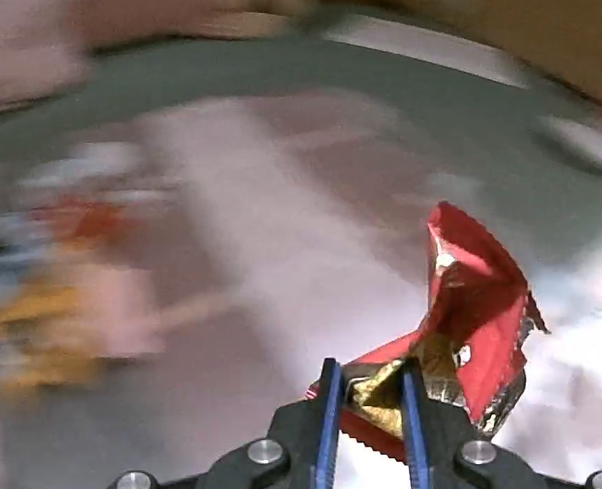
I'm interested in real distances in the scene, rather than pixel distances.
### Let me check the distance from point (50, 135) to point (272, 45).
588 millimeters.

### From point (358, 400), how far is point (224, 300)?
275 millimeters.

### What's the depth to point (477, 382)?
97 millimeters.

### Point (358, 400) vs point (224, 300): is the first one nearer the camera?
Yes.

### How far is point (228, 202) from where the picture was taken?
480 millimeters.

